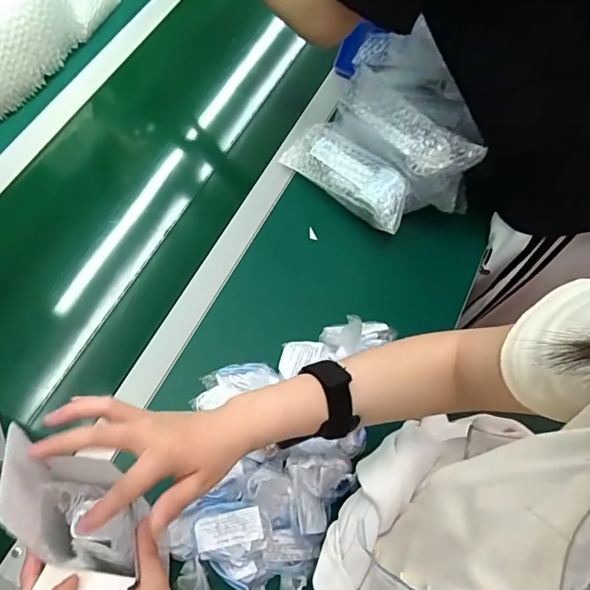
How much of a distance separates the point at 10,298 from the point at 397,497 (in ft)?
3.37

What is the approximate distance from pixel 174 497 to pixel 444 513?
0.578 ft

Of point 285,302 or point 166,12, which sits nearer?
point 285,302

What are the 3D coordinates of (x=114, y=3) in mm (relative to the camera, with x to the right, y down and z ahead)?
(-323, -505, 835)

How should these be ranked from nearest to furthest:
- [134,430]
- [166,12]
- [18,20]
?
[134,430] < [18,20] < [166,12]

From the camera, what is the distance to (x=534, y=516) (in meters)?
0.23

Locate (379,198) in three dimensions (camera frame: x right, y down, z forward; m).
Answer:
(0.105, -0.121, 0.656)

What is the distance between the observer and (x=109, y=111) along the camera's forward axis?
1.05m

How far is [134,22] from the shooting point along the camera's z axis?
893mm

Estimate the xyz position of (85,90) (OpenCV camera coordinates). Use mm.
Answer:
(-464, -443, 1003)

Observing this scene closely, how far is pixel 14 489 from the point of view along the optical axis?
25.1 centimetres

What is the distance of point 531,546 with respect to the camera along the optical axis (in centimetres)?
22.8

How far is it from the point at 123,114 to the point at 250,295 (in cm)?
62.2

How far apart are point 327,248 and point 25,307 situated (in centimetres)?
82.2

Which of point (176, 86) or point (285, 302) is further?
point (176, 86)

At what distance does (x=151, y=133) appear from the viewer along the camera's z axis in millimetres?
1114

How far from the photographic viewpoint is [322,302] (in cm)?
72.9

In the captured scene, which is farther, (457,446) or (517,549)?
(457,446)

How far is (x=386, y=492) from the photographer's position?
1.359ft

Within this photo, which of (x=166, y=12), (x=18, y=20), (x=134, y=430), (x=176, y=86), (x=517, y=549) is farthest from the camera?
(x=176, y=86)

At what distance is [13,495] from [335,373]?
0.25 m

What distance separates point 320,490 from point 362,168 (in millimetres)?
433

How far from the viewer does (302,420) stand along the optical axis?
0.36 meters
